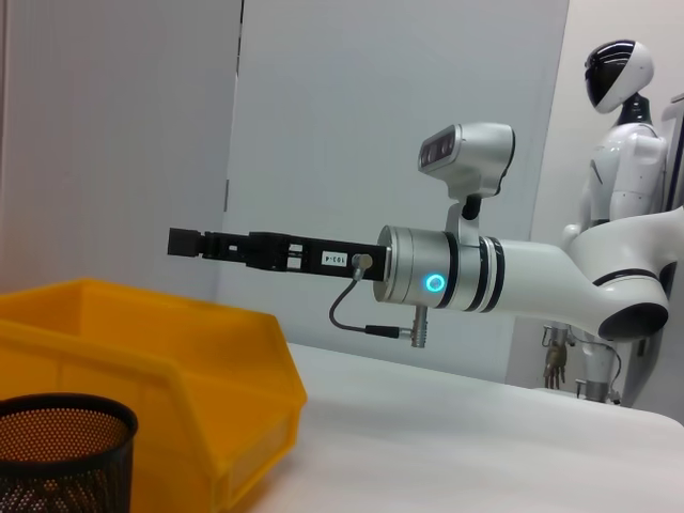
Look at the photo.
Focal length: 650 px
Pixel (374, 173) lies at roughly 82.8 cm from the camera.
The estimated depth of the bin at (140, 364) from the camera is 39.6 cm.
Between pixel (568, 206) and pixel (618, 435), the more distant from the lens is pixel (568, 206).
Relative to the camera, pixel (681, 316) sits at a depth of 194.3 cm.
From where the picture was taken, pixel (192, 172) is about 79.1 cm away.
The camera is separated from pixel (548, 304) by 53.5 cm.
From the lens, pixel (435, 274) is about 50.2 cm away.
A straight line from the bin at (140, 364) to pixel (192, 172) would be 43.3 cm long.
